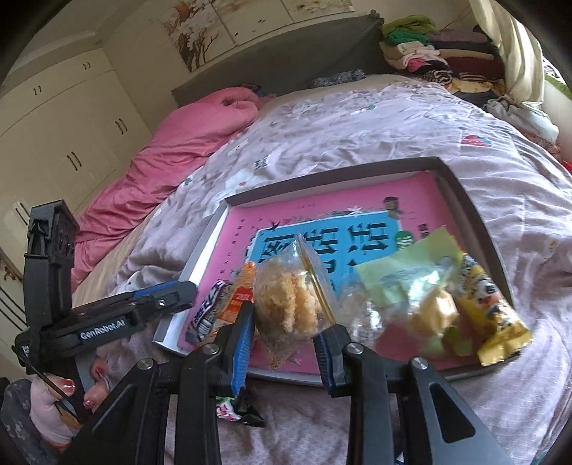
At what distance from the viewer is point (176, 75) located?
5.300ft

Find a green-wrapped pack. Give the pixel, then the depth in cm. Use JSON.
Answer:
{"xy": [410, 275], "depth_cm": 12.2}

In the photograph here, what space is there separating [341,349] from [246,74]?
7.146 feet

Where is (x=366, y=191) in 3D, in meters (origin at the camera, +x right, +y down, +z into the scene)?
(0.098, -0.070, 0.240)

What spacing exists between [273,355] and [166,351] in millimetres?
141

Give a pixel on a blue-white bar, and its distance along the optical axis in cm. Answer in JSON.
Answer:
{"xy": [207, 315], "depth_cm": 19.1}

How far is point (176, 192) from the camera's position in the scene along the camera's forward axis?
0.541 metres

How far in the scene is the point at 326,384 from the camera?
0.071 metres

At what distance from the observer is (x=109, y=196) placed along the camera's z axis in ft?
1.787

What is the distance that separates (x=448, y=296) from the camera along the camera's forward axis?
0.098 m

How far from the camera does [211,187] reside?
455 millimetres

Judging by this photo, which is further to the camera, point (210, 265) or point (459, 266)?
point (210, 265)

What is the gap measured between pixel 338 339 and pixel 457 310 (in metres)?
0.088

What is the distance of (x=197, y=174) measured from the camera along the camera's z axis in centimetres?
61.1

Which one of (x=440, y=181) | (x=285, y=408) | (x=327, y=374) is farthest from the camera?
(x=440, y=181)

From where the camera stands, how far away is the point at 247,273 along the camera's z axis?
0.643ft

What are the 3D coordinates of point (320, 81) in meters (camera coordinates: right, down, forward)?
(0.281, -1.291, 1.298)

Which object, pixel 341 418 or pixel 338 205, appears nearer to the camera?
pixel 341 418

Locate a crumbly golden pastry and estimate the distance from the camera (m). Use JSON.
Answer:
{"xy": [289, 304], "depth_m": 0.093}

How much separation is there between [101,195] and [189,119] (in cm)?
41.7

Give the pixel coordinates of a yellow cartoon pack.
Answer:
(490, 304)
